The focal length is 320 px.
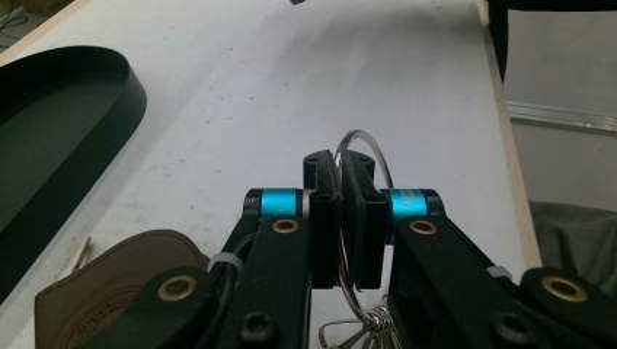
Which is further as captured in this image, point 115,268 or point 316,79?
point 316,79

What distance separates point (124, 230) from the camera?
203 mm

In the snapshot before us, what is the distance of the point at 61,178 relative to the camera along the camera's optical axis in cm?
20.6

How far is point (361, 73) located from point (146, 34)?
0.26 m

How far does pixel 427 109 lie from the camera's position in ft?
0.80

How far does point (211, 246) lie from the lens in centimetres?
19.1

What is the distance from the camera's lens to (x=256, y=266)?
0.200ft

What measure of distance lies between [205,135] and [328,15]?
20.3cm

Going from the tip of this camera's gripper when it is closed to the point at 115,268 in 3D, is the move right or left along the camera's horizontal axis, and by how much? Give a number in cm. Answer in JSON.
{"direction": "left", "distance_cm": 10.9}

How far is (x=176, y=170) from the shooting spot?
9.08 inches

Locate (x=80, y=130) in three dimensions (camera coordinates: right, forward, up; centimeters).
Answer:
(-19.6, 27.0, 3.8)

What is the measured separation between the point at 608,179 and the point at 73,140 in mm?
1203

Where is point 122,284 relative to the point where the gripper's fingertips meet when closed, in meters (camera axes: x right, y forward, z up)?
(-0.102, 0.044, -0.053)

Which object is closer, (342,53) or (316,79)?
(316,79)

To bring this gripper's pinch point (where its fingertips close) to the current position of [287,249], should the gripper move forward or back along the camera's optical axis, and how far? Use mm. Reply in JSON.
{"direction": "back", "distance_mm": 46}

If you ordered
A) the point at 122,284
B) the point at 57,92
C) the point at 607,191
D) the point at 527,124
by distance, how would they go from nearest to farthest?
the point at 122,284 → the point at 57,92 → the point at 607,191 → the point at 527,124

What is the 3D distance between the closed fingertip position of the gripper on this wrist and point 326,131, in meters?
0.13

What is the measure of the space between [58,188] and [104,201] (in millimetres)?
27

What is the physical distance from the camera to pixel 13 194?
0.759ft

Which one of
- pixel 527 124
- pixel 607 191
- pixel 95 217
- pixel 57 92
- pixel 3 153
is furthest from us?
pixel 527 124

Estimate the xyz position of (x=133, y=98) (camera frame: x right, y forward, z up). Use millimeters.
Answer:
(-145, 260, 63)

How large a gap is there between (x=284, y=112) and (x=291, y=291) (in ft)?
0.70

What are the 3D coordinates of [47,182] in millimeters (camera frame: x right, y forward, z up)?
(-164, 197, -5)

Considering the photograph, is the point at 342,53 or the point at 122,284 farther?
the point at 342,53

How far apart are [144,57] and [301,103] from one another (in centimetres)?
19.3

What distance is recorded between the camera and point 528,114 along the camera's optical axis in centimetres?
104.3

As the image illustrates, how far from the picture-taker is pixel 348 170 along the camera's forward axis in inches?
3.89
